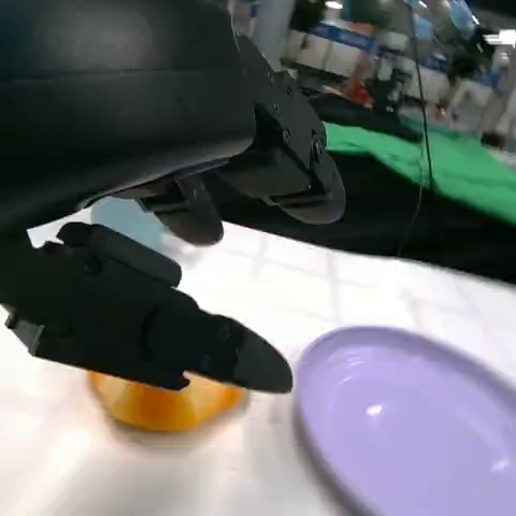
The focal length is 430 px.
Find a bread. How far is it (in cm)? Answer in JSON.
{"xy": [166, 403], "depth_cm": 24.6}
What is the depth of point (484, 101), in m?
3.440
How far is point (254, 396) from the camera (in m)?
0.290
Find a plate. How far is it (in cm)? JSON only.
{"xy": [419, 429], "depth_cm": 29.4}
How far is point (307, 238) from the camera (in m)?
0.698
